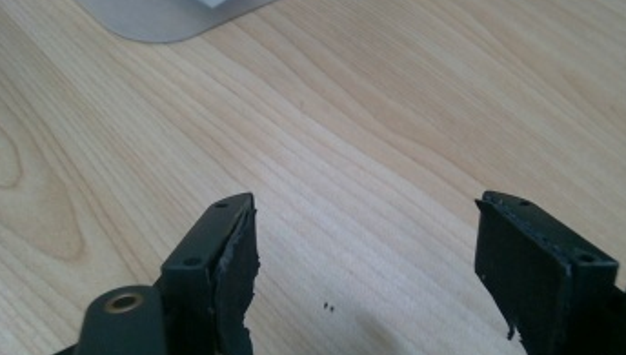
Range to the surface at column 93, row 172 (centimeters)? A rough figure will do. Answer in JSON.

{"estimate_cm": 14}

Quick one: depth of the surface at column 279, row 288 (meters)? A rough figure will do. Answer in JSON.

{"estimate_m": 0.13}

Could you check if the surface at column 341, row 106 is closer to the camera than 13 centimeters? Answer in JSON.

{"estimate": false}

